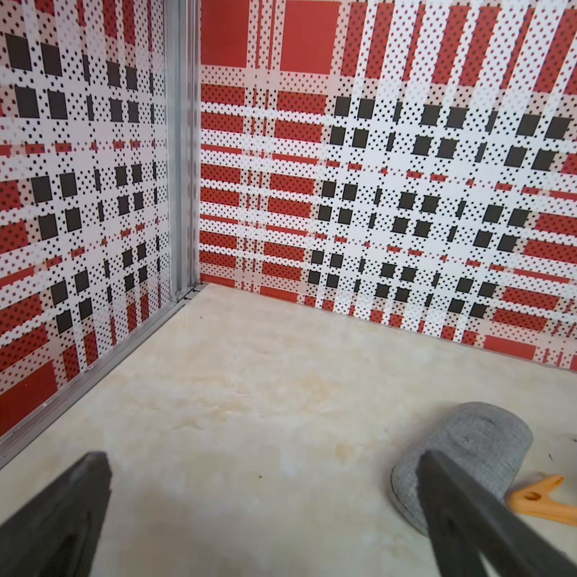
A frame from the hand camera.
Report fingertip-to-orange clip range. I need it in centimeters. A rough figure will do.
Answer:
28 centimetres
